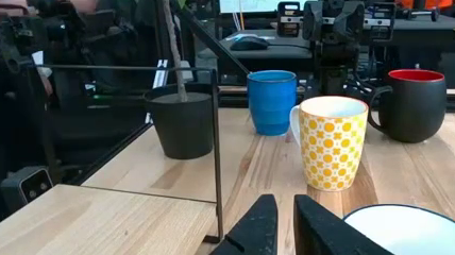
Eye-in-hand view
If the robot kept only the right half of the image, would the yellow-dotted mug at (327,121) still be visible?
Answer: yes
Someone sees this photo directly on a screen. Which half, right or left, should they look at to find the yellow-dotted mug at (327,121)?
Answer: right
